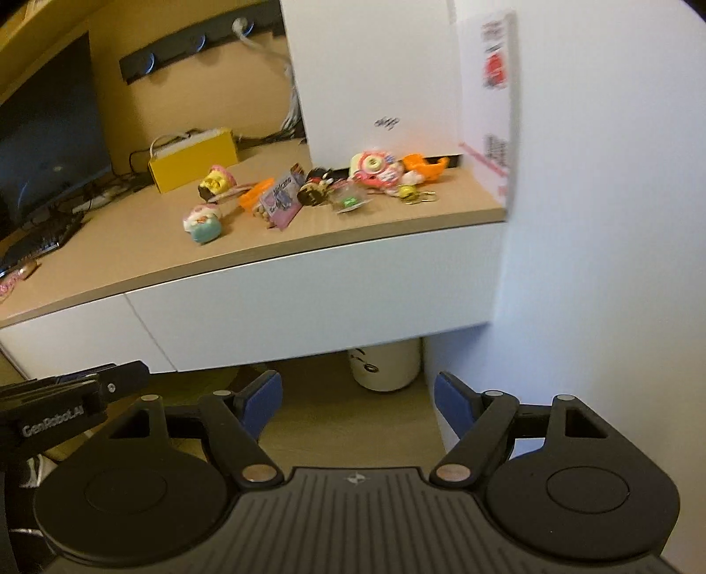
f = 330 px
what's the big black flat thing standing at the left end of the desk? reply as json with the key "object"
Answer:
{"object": "monitor"}
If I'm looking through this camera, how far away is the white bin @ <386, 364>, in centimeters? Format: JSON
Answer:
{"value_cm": 102.0}
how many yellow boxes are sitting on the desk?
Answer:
there is one yellow box on the desk.
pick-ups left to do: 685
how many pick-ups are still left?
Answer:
685 pick-ups
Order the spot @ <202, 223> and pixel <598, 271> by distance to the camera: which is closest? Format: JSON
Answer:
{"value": "pixel <598, 271>"}
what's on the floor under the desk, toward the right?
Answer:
a white bin
